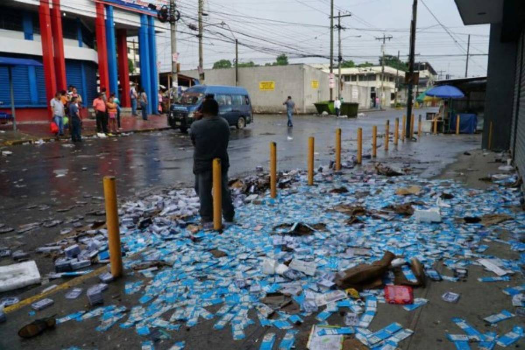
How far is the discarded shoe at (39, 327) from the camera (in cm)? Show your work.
Edge pixels: (18, 335), (55, 319)
Physical size across the line of sight ~ 31.8 cm
Size in the image = sqrt((55 - 18)**2 + (335 - 319)**2) = 40 px
Focal length ~ 420 px
Distance from the camera = focal length * physical size / size in the image = 420 * 31.8 / 40 = 333.9 cm
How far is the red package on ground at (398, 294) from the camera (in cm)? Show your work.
Edge pixels: (384, 294), (413, 295)
Physical size across the line of sight ~ 25.5 cm
Size in the image = sqrt((413 - 384)**2 + (295 - 294)**2) = 29 px
Distance from the camera = focal length * physical size / size in the image = 420 * 25.5 / 29 = 369.3 cm
